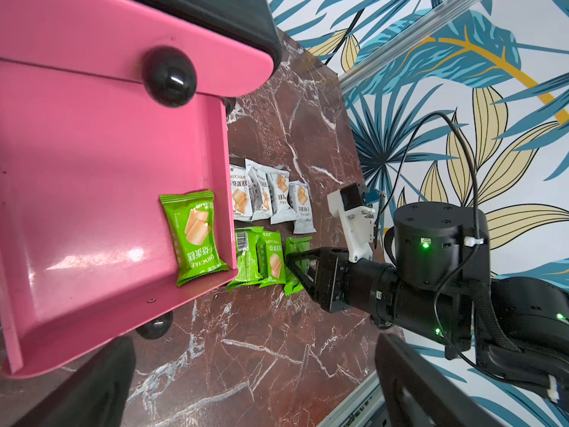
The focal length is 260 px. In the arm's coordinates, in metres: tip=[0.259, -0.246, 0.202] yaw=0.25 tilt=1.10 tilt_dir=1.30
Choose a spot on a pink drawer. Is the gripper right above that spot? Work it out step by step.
Pink drawer: at (68, 162)
Going straight down, the gripper lands at: (101, 332)
Gap right in the image ≈ -0.062 m
Gap up in the image ≈ 0.105 m
Image right, in the arm's axes = (cos(yaw), sin(yaw)) = (cos(0.25), sin(0.25)) = (0.969, 0.247)
Image up, in the arm's axes = (-sin(yaw), cos(yaw)) = (-0.247, 0.969)
Move = gap right × image right + gap up × image up = -0.062 × (0.969, 0.247) + 0.105 × (-0.247, 0.969) = (-0.086, 0.086) m
New position = tip + move = (0.259, -0.246) + (-0.086, 0.086) = (0.173, -0.160) m
Length of the move = √((-0.086)² + 0.086²) = 0.122 m
Lined up (within 0.02 m)? 0.122 ≥ 0.02, so no
